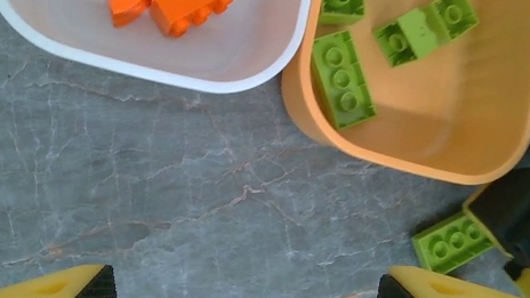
To line the gripper up with the orange tub at (x=452, y=98) along the image's horizontal axis, should it move left or right?
=> right
In the direction the gripper is pointing, would moving 0.2 m leave the fingertips short of the orange tub at (x=452, y=98)?
=> yes
